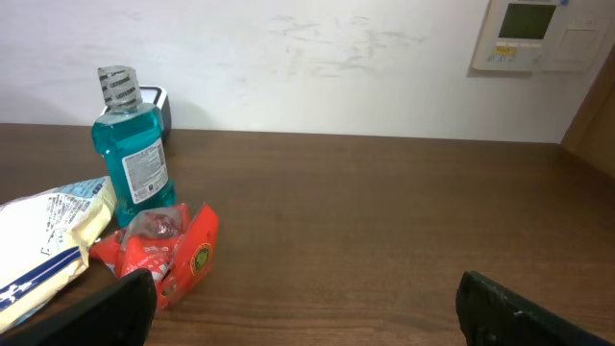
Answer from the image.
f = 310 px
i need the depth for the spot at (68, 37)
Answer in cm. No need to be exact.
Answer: 53
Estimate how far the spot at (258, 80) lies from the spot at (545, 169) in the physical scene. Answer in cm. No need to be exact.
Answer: 53
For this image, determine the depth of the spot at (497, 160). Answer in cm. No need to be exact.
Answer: 56
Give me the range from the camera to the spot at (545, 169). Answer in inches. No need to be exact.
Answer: 21
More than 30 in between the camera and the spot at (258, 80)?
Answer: No
